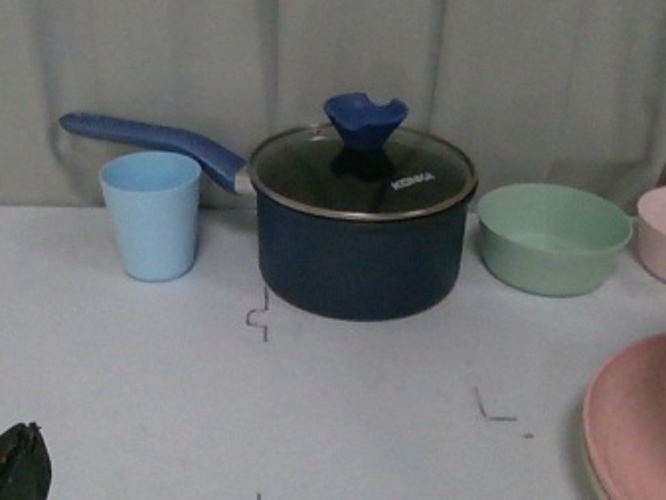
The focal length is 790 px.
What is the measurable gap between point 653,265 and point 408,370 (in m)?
0.244

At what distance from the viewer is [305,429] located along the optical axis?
480 millimetres

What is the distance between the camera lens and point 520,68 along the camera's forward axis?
2.082 ft

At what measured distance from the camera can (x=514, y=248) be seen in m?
0.610

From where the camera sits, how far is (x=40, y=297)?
591 millimetres

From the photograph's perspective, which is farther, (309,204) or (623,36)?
(623,36)

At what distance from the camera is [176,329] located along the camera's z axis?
1.852ft

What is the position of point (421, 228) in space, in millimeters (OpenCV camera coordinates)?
(60, -14, 545)

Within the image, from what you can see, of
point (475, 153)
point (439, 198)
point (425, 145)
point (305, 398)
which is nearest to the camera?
point (305, 398)

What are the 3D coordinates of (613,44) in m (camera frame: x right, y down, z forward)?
(0.221, -0.162, 0.640)

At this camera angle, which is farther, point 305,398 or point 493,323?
point 493,323

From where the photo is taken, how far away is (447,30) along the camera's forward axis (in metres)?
0.614

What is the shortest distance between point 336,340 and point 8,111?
0.332 m

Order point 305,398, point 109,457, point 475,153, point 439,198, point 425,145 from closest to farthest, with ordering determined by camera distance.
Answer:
point 109,457, point 305,398, point 439,198, point 425,145, point 475,153

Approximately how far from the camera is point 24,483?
0.090m

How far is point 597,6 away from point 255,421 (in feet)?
1.334

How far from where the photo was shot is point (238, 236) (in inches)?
27.30

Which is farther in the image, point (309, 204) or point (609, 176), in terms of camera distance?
point (609, 176)

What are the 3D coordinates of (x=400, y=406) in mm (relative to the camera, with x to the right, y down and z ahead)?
(42, 99, 502)

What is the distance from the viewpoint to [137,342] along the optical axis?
0.548 meters

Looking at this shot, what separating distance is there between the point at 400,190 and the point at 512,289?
143 millimetres

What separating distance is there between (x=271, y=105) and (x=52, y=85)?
0.179 m

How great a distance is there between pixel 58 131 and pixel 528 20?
1.276ft
